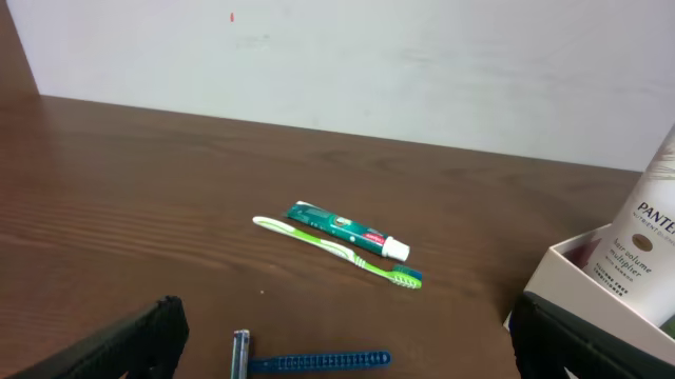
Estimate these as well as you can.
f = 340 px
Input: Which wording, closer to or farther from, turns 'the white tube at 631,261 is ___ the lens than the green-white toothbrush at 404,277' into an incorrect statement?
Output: farther from
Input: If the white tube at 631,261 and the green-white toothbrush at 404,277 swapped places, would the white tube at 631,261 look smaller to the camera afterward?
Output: yes
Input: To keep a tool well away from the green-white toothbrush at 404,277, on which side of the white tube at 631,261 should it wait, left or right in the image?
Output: right
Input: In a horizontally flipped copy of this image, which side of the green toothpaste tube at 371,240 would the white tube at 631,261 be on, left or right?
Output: left
